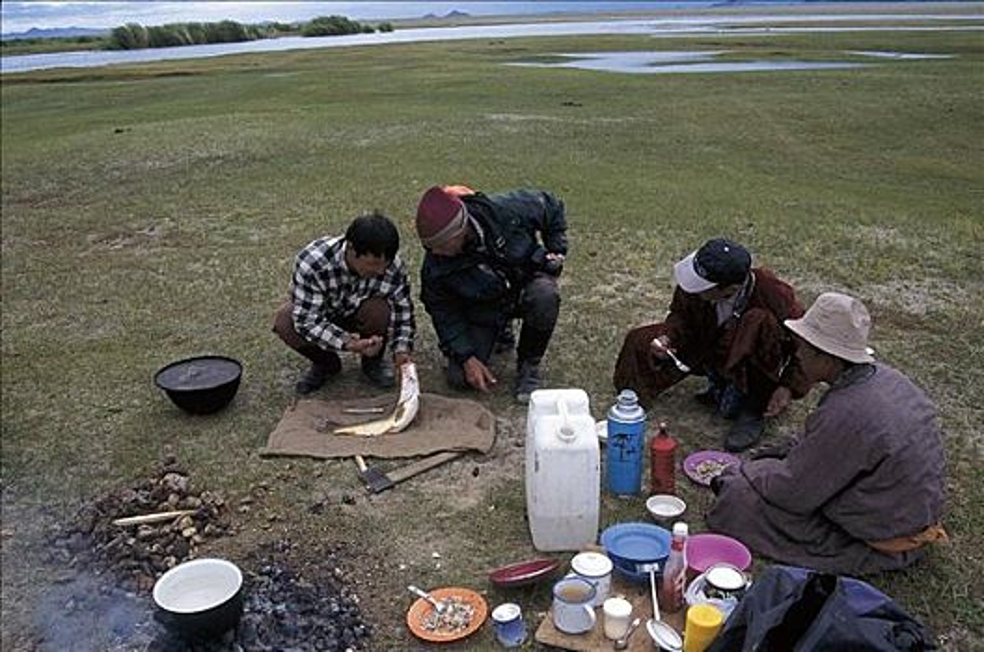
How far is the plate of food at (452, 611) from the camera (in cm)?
329.5
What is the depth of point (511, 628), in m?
3.154
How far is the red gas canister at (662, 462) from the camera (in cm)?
400.4
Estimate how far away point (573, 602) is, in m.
3.084
